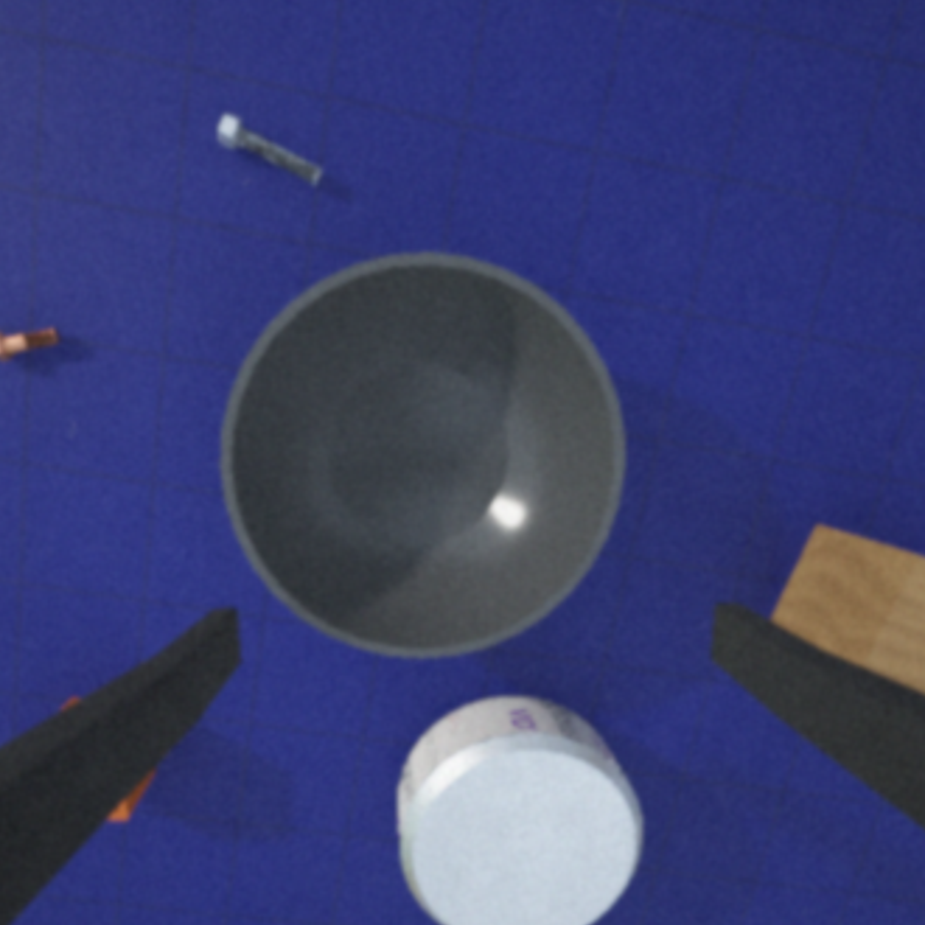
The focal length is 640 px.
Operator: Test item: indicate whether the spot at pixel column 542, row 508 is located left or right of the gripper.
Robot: Right.
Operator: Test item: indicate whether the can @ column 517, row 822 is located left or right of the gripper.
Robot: Right.
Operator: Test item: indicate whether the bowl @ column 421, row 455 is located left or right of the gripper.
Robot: Left.
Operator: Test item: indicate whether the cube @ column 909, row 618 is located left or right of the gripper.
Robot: Right.
